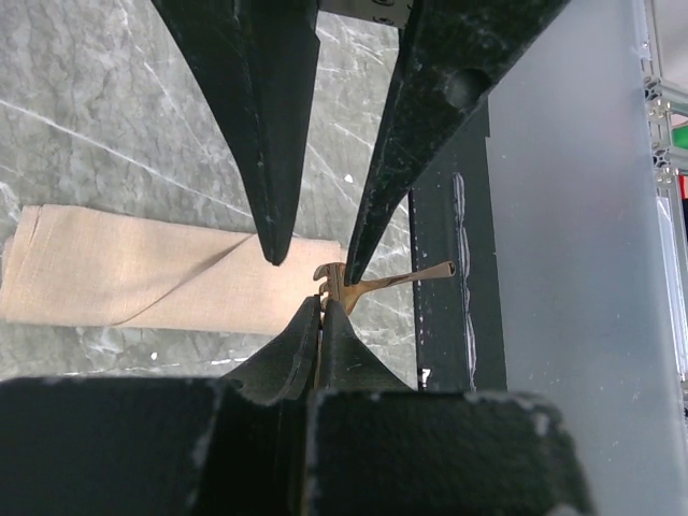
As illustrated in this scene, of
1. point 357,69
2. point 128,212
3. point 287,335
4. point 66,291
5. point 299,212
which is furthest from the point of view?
point 357,69

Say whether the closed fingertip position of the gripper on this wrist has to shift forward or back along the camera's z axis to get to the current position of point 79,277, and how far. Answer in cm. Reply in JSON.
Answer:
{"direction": "forward", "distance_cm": 14.4}

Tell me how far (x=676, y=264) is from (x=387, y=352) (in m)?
0.584

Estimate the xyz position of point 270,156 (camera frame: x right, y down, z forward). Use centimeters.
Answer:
(-1.7, -2.5, 10.2)

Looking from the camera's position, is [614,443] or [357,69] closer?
[357,69]

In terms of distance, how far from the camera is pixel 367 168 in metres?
0.444

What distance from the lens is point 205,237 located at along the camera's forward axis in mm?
346

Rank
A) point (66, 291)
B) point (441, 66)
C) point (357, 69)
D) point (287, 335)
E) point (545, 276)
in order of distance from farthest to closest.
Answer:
point (545, 276) → point (357, 69) → point (66, 291) → point (287, 335) → point (441, 66)

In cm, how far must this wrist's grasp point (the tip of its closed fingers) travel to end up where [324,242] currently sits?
23.9

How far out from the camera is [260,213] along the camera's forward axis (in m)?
0.116

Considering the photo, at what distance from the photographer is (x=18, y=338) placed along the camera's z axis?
0.297m

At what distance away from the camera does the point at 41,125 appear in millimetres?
317

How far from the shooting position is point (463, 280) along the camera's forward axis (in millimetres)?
480

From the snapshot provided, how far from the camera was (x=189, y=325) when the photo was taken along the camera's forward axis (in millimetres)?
331

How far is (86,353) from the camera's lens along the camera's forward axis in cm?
31.4

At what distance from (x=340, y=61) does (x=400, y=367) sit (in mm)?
327

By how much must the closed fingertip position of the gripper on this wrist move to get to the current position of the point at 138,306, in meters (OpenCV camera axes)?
(-0.145, 0.016, 0.160)

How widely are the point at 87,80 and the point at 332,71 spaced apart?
0.227 metres

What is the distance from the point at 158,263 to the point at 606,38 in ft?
2.513

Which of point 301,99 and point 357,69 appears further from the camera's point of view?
point 357,69

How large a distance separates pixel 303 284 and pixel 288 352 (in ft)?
0.886

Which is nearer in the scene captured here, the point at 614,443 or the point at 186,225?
the point at 186,225

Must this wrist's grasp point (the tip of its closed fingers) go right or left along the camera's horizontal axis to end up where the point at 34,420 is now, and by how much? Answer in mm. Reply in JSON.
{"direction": "left", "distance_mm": 18}

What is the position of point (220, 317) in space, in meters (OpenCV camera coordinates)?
(-0.098, 0.046, 0.337)

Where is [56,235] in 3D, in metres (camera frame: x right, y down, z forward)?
(-0.202, -0.017, 0.294)

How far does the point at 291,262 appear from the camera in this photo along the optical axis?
1.190 ft

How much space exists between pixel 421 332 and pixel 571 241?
28.3 cm
